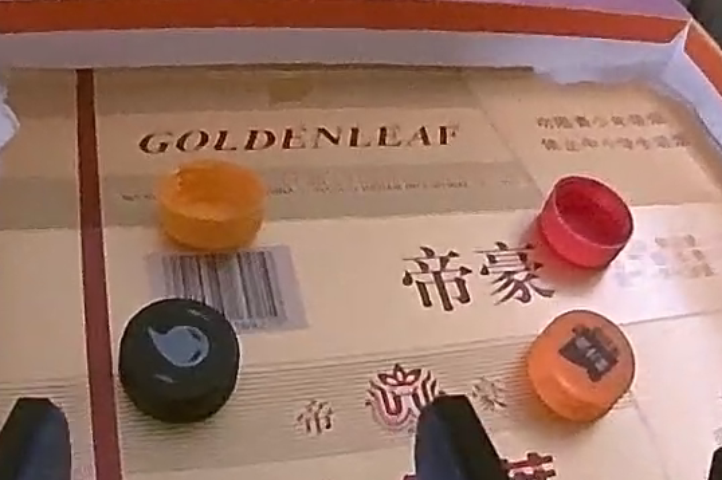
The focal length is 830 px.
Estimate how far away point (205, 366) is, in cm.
19.4
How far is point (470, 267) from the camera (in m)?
0.241
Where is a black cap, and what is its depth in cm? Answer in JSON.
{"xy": [179, 357], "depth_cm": 19.5}
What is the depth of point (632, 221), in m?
0.246
